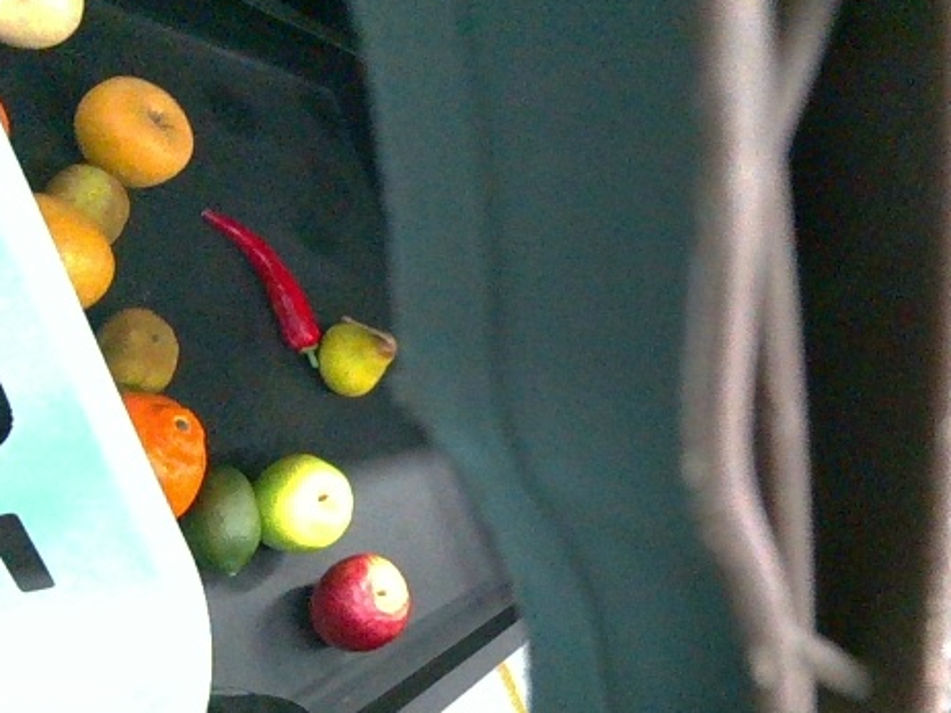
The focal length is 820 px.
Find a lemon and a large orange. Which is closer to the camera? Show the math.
Lemon: at (354, 352), depth: about 77.9 cm
Large orange: at (171, 434), depth: about 52.4 cm
Depths: 52.4 < 77.9
Closer: large orange
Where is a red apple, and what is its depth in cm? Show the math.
Position in the image: (358, 603)
Opposite edges: (326, 640), (397, 569)
Size in pixels = sqrt((397 - 326)^2 + (640 - 569)^2) = 100 px
True size: about 8.0 cm
Distance = focal length * true size / size in pixels = 820 * 8.0 / 100 = 65.6 cm
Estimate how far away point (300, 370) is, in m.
0.772
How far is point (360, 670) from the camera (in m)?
0.708
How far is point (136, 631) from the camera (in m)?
0.225
